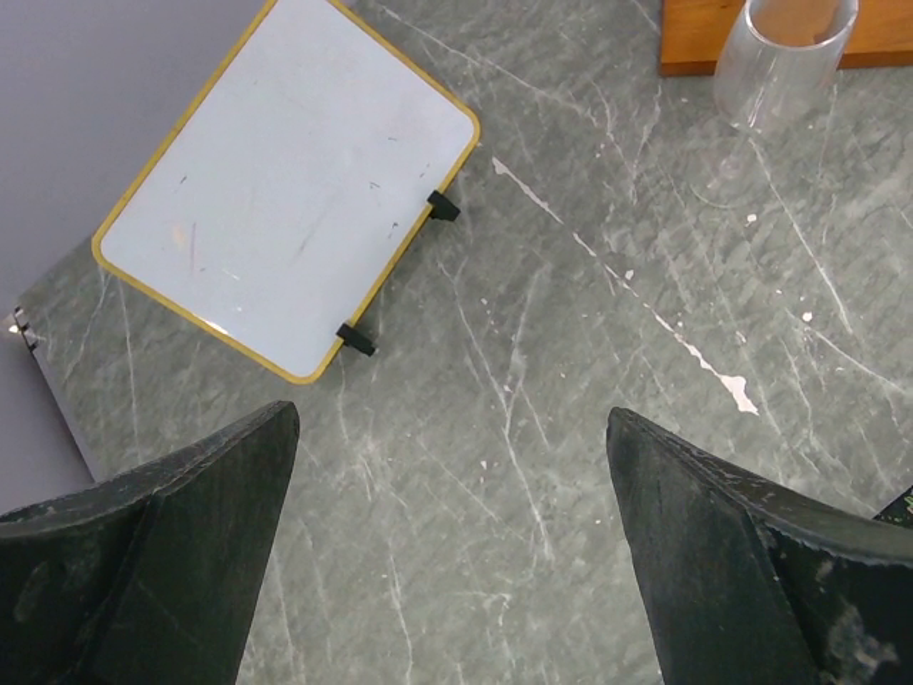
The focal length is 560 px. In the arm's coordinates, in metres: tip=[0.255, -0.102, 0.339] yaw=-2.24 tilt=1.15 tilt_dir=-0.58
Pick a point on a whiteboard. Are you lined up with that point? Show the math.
Whiteboard: pixel (267, 220)
Where the gripper would land, going straight down: (548, 473)
Gap right in the picture ≈ -0.223 m
Gap up in the picture ≈ 0.210 m
Picture right, in the arm's axes = (cos(yaw), sin(yaw)) = (cos(-2.24), sin(-2.24)) = (-0.620, -0.784)
Picture up, in the arm's axes = (-sin(yaw), cos(yaw)) = (0.784, -0.620)
Move = gap right * picture right + gap up * picture up = -0.223 * (-0.620, -0.784) + 0.210 * (0.784, -0.620) = (0.303, 0.045) m
Target = tip + move = (0.255, -0.102) + (0.303, 0.045) = (0.558, -0.057) m
Length of the move = sqrt(0.303^2 + 0.045^2) = 0.306 m
Lined up (within 0.02 m)? 0.306 >= 0.02, so no
